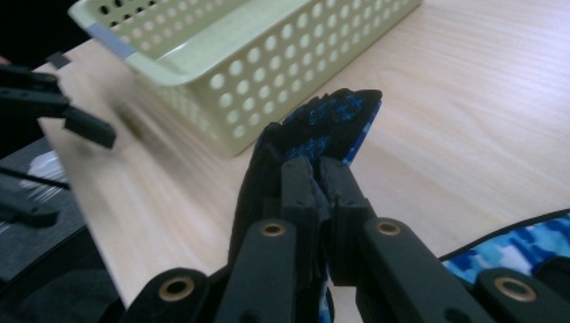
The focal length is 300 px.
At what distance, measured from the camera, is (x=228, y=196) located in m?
0.214

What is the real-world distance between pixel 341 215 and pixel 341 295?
107 millimetres

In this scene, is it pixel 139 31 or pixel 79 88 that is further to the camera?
pixel 79 88

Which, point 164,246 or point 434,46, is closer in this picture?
point 164,246

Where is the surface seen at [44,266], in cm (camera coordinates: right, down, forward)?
(-35.0, 15.3, 42.5)

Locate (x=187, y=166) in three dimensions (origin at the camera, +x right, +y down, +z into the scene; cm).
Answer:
(-7.8, 0.4, 23.8)

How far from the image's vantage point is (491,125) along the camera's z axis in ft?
0.673

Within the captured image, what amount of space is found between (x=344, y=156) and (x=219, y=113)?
11.4 centimetres

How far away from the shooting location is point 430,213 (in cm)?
17.7

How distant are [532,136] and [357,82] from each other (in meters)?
0.129

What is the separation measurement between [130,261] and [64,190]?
1294 millimetres

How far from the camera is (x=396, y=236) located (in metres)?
0.065

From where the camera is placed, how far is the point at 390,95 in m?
0.240

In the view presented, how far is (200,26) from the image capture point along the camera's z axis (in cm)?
35.9

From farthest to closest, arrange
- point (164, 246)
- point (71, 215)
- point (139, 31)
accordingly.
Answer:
point (71, 215) > point (139, 31) > point (164, 246)

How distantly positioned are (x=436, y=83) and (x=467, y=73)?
0.027 meters

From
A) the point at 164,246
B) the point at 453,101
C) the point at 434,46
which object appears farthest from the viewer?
the point at 434,46

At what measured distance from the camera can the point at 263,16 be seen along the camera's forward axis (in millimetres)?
352

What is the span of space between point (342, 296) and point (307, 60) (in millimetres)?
167

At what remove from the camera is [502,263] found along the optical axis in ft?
0.471

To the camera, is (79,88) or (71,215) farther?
(71,215)

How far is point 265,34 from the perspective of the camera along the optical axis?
7.25 inches

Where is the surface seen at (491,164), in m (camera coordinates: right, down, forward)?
(0.132, 0.002, 0.188)
